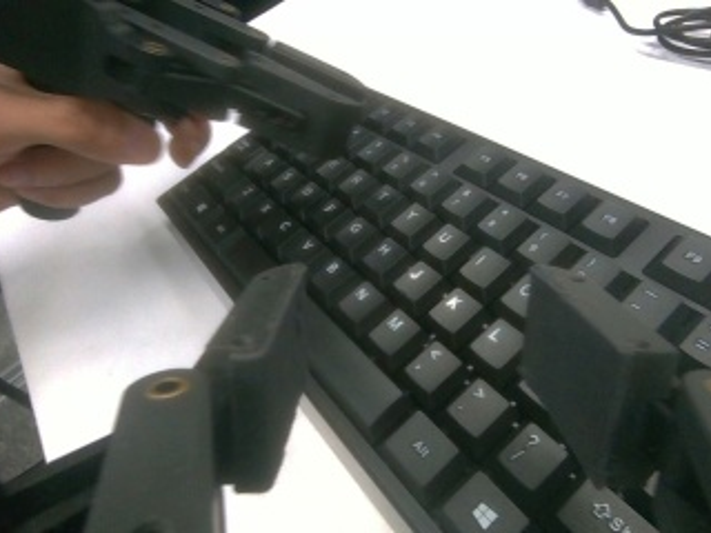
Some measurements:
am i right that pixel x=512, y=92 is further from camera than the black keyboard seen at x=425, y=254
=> Yes.
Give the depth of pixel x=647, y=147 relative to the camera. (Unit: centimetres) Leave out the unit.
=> 20.1
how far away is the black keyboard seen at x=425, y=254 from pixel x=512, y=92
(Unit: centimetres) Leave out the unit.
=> 12.7
